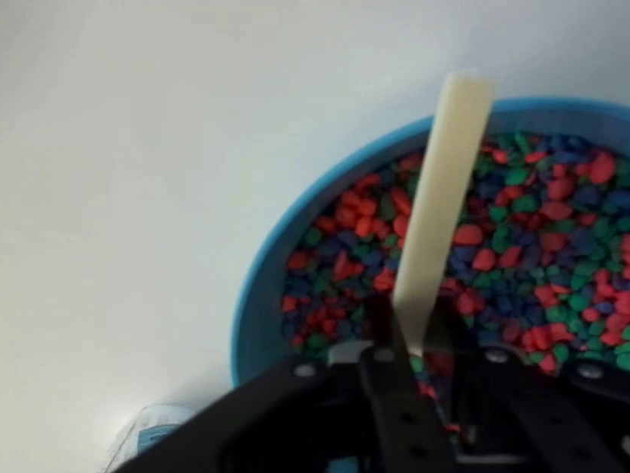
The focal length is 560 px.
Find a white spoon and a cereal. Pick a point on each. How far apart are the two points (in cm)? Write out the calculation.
White spoon: at (444, 194), depth ≈ 14.0 cm
Cereal: at (543, 250), depth ≈ 19.1 cm
Gap in the image plane ≈ 4.8 cm
Depth gap = 19.1 − 14.0 = 5.1 cm
Straight-line distance = √(gap in the image plane² + depth gap²) = √(4.8² + 5.1²) = 7.0 cm
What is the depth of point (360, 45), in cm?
19.7
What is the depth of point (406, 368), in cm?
12.3
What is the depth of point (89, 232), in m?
0.237
